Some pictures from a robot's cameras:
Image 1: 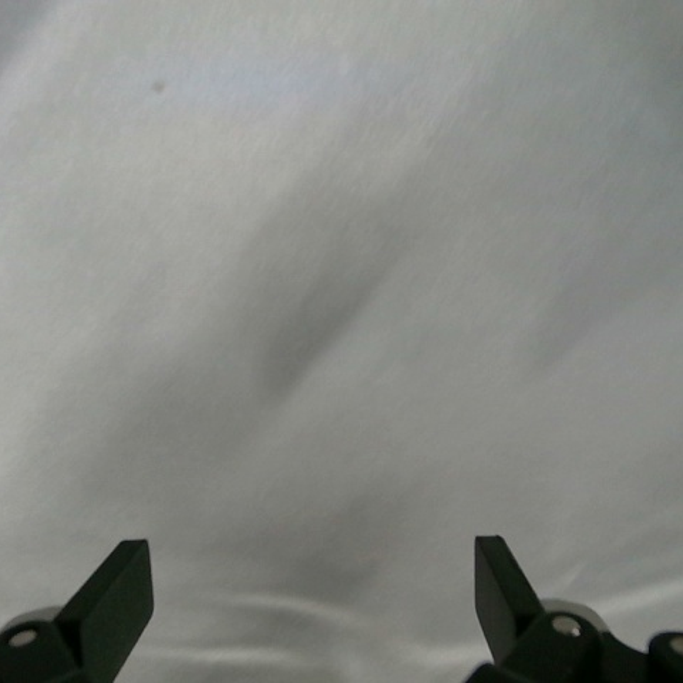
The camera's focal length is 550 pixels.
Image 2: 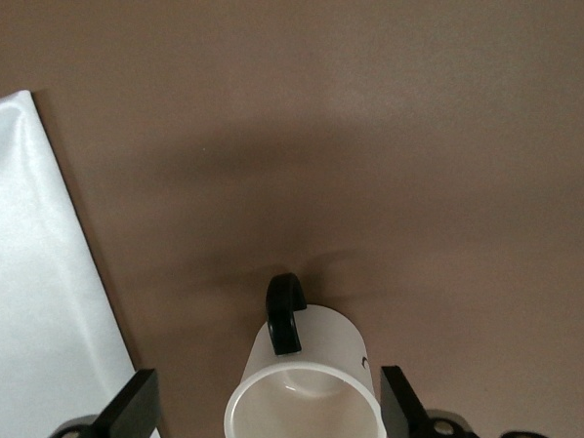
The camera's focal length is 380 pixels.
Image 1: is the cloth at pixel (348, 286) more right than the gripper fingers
Yes.
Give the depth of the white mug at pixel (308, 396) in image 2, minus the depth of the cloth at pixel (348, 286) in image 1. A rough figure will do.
4 inches.
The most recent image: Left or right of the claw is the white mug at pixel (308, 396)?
Right.
